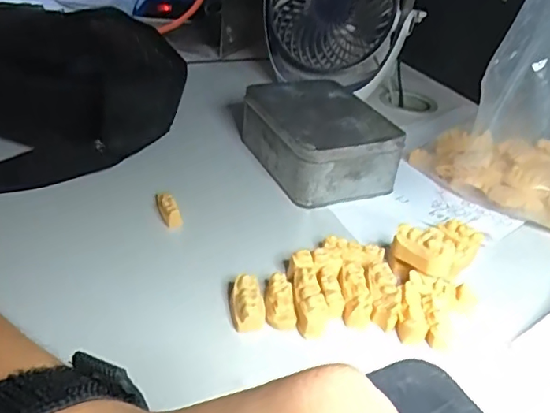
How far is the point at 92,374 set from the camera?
0.563ft

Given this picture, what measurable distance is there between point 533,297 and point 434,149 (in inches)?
6.45

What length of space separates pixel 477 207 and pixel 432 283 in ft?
0.398

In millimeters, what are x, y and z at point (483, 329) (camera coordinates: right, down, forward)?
(123, 73, 323)

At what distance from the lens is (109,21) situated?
49.0cm

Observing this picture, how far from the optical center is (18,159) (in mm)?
402

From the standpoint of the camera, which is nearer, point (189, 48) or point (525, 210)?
point (525, 210)

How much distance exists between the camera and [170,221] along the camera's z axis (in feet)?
1.226

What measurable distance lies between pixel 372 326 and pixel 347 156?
5.36 inches

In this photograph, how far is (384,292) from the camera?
1.078 ft

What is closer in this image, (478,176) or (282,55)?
(478,176)

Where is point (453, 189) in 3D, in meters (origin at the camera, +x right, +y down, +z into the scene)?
(0.148, -0.014, 0.452)

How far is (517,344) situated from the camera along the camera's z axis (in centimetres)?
31.9

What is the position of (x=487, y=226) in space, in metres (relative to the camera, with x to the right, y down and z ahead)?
(0.157, 0.015, 0.405)

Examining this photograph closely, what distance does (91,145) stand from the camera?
1.363 ft

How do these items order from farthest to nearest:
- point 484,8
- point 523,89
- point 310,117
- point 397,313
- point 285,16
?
point 484,8 → point 285,16 → point 310,117 → point 523,89 → point 397,313

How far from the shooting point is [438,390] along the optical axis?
0.284 meters

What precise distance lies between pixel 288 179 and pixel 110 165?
13.6 cm

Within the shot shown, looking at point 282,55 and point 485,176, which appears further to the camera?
point 282,55

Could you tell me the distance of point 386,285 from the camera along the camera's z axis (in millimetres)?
329

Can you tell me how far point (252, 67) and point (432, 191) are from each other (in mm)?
302

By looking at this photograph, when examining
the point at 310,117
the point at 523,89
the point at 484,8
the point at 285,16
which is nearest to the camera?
the point at 523,89

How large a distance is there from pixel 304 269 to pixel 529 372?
0.455 ft
